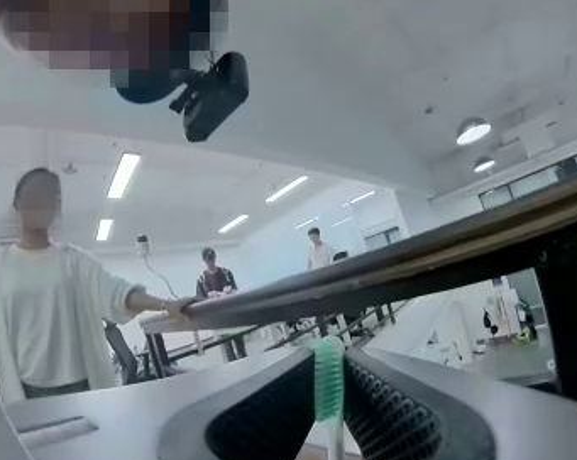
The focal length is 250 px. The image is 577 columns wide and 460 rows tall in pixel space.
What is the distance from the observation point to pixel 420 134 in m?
4.167

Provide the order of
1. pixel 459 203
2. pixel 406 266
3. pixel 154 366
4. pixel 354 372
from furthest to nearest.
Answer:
pixel 459 203 → pixel 154 366 → pixel 406 266 → pixel 354 372

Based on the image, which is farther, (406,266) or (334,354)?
(406,266)

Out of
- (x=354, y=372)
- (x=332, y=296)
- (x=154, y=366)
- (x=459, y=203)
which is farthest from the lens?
(x=459, y=203)

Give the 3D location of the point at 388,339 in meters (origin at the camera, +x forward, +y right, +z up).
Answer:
(2.689, 1.115, -1.281)

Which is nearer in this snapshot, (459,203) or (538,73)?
(538,73)

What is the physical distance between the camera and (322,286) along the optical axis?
36.5 centimetres

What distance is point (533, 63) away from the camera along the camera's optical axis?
243.8 centimetres

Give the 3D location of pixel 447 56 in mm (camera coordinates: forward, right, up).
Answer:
(2581, 2068, 2354)

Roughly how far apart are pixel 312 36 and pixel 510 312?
6.484m

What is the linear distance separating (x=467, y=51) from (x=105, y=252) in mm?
7177

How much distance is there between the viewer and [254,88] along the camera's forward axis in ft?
6.838

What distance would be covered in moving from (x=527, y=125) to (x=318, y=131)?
4.882 metres

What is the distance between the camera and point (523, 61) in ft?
8.077

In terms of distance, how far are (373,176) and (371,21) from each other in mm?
1947

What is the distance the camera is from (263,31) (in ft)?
7.262

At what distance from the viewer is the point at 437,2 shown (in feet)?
6.190

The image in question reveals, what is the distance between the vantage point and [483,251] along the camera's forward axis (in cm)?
21.2

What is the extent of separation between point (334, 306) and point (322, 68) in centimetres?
317.4

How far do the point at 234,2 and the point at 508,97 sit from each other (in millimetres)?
4702

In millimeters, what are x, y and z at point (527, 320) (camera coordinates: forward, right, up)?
(4001, 5104, -2110)

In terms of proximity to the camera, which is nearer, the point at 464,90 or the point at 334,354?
the point at 334,354

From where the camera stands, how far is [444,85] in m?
3.066
